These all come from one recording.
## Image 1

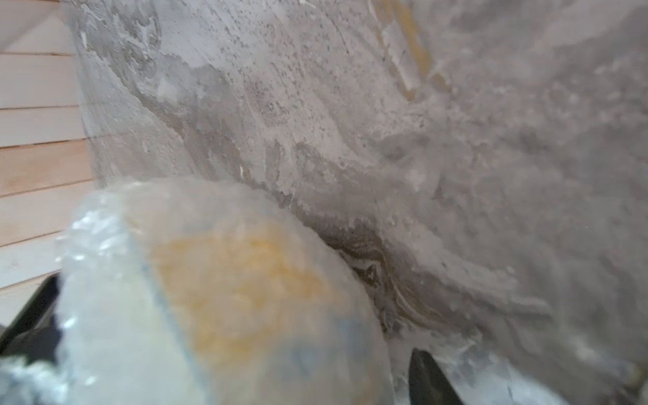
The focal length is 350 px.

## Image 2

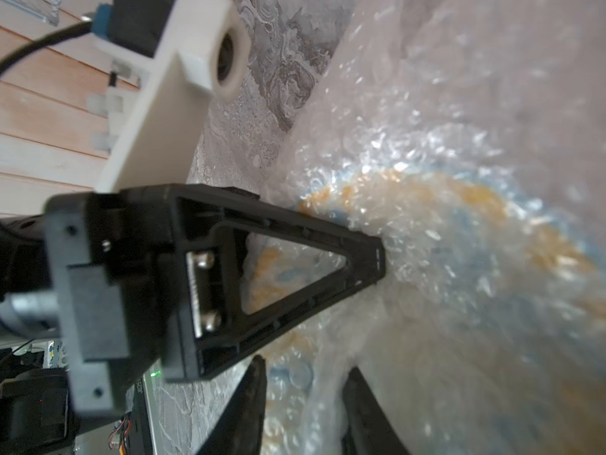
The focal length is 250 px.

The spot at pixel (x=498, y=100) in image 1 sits 8.0 centimeters from the camera.
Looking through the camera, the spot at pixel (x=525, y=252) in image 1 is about 8.5 centimeters away.
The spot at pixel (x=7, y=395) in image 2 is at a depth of 27.7 centimeters.
